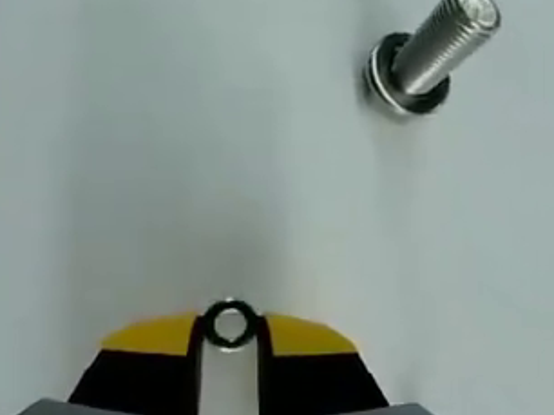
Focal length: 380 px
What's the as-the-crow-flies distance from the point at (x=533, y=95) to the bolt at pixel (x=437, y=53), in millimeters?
105
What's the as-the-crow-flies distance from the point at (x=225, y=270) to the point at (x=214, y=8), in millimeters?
109
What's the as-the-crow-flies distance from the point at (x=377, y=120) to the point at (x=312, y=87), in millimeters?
30
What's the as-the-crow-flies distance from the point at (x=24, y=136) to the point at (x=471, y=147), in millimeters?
194
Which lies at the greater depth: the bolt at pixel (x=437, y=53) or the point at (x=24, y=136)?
point at (x=24, y=136)
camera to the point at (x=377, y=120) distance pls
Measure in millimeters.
153
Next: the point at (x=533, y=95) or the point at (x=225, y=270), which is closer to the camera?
point at (x=225, y=270)
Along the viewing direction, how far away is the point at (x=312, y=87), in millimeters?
150
